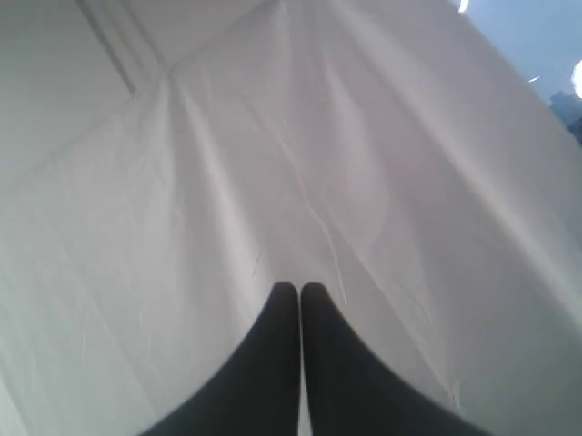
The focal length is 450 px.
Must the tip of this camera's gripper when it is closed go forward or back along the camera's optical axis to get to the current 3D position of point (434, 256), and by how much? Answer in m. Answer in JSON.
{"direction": "forward", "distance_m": 0.700}

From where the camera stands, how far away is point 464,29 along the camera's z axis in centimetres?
85.8

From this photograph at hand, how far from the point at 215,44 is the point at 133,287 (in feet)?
1.757

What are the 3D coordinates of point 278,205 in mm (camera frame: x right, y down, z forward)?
(-22, 12, 911)

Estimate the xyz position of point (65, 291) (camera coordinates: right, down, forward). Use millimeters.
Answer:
(-442, 180, 890)

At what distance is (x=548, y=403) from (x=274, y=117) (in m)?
0.716

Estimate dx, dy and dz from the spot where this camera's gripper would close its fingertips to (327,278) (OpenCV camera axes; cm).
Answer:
(7.1, 11.7, 73.7)

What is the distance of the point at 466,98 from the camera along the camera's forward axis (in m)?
0.858

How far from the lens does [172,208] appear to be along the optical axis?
2.996ft

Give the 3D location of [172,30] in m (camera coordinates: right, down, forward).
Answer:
(-0.242, -0.350, 0.930)

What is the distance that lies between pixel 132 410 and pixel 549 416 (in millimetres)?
722

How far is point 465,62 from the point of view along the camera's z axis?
2.829ft

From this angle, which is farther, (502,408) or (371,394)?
(502,408)

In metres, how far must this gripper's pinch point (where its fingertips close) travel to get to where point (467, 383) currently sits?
0.755

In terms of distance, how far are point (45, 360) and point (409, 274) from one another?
0.714 metres

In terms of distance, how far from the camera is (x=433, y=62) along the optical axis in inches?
34.66

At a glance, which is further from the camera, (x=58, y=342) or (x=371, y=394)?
(x=58, y=342)

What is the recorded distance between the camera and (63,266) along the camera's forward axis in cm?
89.8

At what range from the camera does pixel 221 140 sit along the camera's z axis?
94.1 centimetres

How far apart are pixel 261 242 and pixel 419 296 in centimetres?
31.2

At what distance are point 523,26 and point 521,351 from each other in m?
0.611

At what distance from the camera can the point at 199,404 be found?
0.070m

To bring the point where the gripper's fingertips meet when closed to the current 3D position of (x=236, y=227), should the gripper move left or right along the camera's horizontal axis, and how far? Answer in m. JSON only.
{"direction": "left", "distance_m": 0.106}

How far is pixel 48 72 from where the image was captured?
90.4 cm
